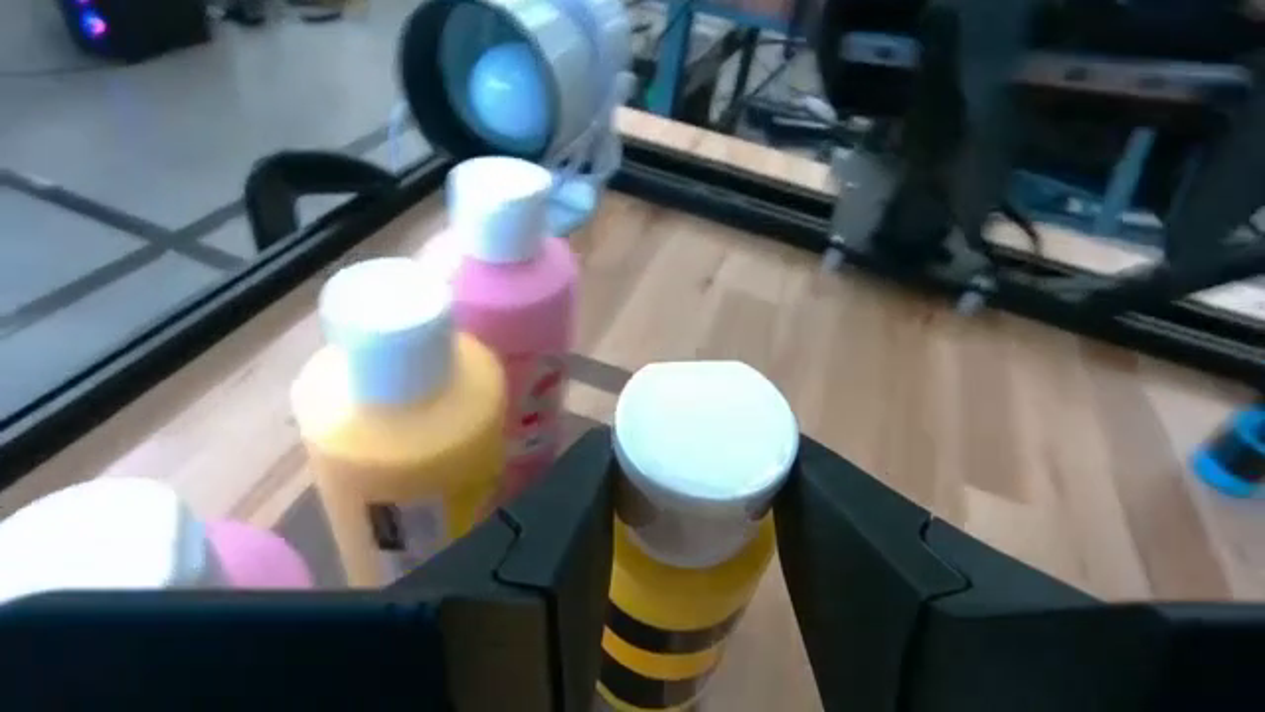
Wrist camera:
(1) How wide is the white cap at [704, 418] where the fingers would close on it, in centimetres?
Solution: Looks like 2.5 cm.
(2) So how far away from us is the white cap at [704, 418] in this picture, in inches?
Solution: 3.8 in from the camera.
